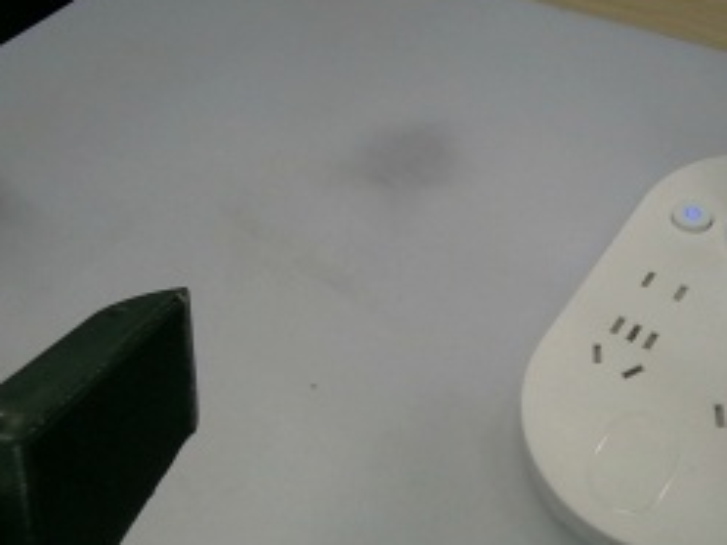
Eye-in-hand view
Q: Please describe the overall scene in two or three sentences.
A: A white power socket unit with rounded edges, several slots and a lit round button rests on a pale grey surface at the right. A dark green, angular piece, apparently part of the gripper, extends in from the lower left. The surface is otherwise mostly bare apart from faint smudges, and a wood-coloured area is visible at the upper right.
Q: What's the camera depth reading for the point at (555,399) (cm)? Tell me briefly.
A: The depth is 21.6cm.
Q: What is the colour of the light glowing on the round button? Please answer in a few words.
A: Blue, with a slightly violet tint.
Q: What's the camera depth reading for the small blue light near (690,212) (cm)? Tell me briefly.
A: It's 24.6cm away.
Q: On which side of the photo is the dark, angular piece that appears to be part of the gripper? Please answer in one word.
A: Left
